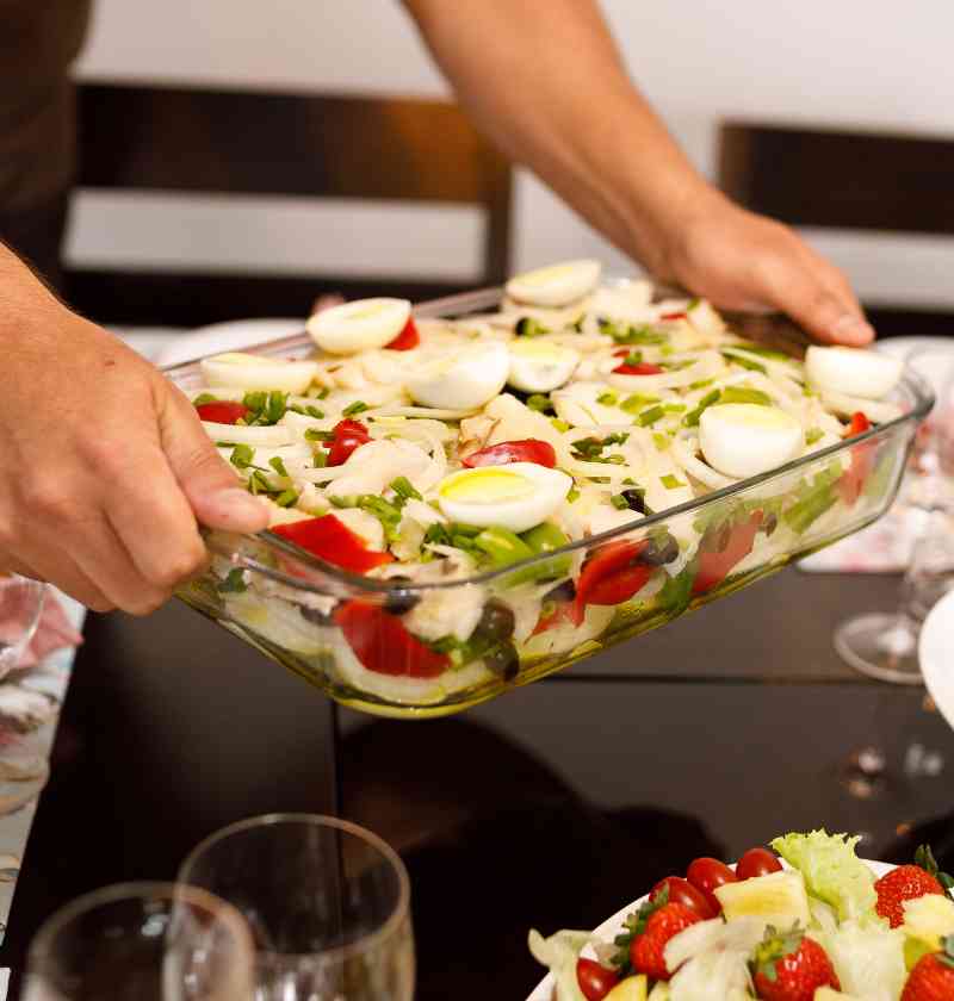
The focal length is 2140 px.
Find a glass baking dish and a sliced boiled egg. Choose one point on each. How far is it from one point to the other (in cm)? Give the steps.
Glass baking dish: at (680, 580), depth ≈ 98.1 cm
Sliced boiled egg: at (503, 495), depth ≈ 93.4 cm
Offset in the image plane ≈ 9.0 cm
Depth offset = 98.1 - 93.4 = 4.7 cm
Distance = √(offset in the image plane² + depth offset²) = √(9.0² + 4.7²) = 10.2 cm
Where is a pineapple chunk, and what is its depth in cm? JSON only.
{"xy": [768, 899], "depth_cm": 81.8}
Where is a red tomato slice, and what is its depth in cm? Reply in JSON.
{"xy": [333, 543], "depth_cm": 91.8}
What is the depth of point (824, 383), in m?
1.150
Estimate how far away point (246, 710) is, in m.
1.096
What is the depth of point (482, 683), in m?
0.921
